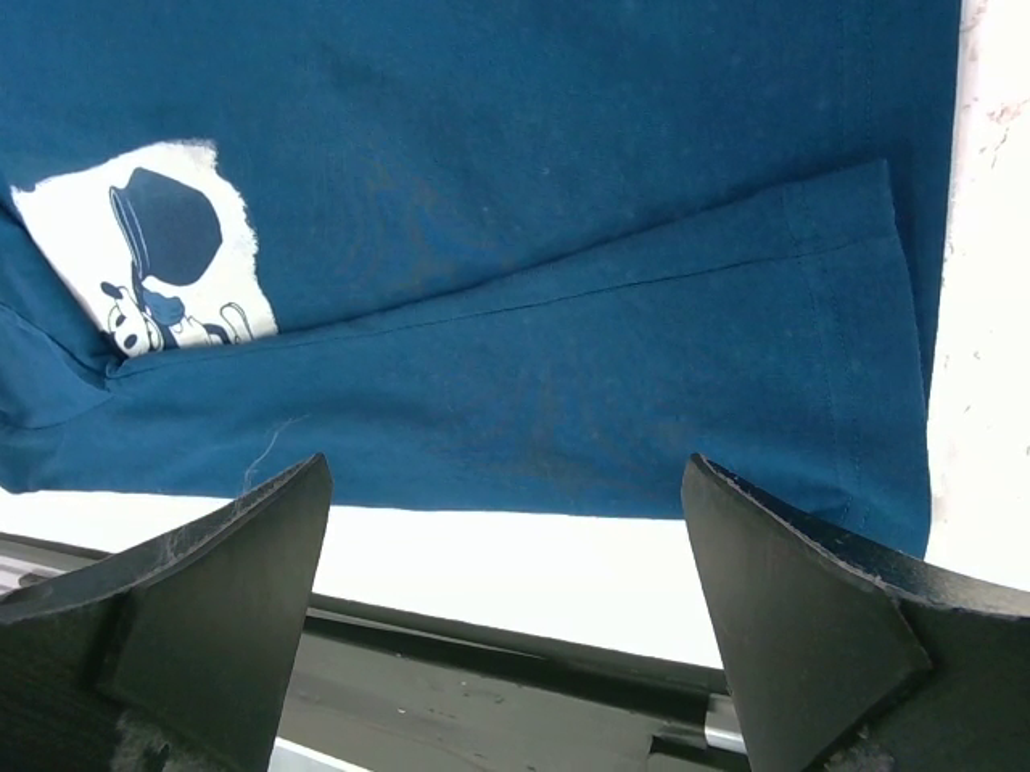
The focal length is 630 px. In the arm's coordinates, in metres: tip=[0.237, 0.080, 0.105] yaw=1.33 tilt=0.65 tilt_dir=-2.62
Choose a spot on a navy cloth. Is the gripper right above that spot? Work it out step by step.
Navy cloth: pixel (556, 274)
Spot straight below the gripper: (626, 352)
Offset right in the image ≈ -0.028 m
Offset up in the image ≈ 0.026 m
Image right, in the arm's axes = (cos(yaw), sin(yaw)) = (cos(1.33), sin(1.33)) = (0.238, 0.971)
Image up, in the arm's axes = (-sin(yaw), cos(yaw)) = (-0.971, 0.238)
Move = offset right * image right + offset up * image up = -0.028 * (0.238, 0.971) + 0.026 * (-0.971, 0.238) = (-0.032, -0.021) m
New position = tip + move = (0.237, 0.080) + (-0.032, -0.021) = (0.205, 0.059) m
Length of the move = sqrt((-0.032)^2 + (-0.021)^2) = 0.038 m
Lined up (within 0.02 m)? 0.038 >= 0.02, so no
